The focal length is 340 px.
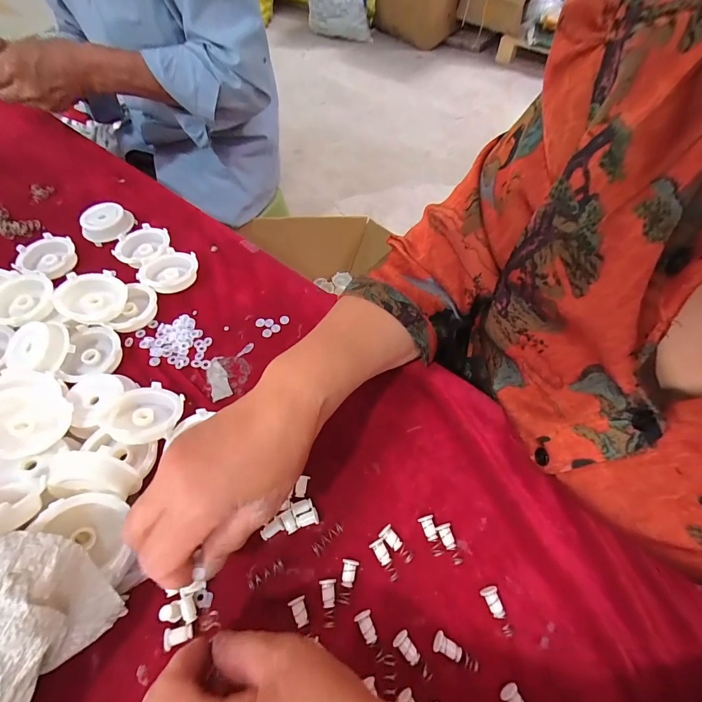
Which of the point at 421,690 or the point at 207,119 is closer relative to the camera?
the point at 421,690

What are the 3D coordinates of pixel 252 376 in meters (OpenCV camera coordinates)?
(-0.092, 0.024, 0.321)

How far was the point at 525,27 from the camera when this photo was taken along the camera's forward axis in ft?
5.36

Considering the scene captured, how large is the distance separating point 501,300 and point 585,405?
3.67 inches

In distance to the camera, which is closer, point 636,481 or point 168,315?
point 636,481

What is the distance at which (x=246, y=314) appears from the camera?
35.9 centimetres

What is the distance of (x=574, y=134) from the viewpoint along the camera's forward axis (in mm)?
186

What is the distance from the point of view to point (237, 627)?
22.7 cm

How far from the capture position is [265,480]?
0.19 m

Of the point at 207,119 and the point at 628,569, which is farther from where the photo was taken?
the point at 207,119

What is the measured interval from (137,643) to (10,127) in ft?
2.73

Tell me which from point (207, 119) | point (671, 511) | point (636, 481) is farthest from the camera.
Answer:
point (207, 119)

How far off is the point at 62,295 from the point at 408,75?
2255 millimetres

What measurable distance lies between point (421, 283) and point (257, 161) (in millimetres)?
616

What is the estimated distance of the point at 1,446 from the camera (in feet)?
0.80

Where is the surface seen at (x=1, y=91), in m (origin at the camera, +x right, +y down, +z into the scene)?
(-0.479, -0.354, 0.473)

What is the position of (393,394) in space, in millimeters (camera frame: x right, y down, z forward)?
(38, 39, 307)

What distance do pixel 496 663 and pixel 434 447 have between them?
0.14 meters

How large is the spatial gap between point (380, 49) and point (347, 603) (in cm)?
286.6

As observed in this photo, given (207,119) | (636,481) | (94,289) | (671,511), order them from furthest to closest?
(207,119) > (94,289) > (636,481) > (671,511)

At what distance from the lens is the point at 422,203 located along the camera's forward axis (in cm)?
147.0

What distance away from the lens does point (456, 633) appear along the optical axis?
22.2 cm

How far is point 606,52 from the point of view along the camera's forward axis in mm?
168
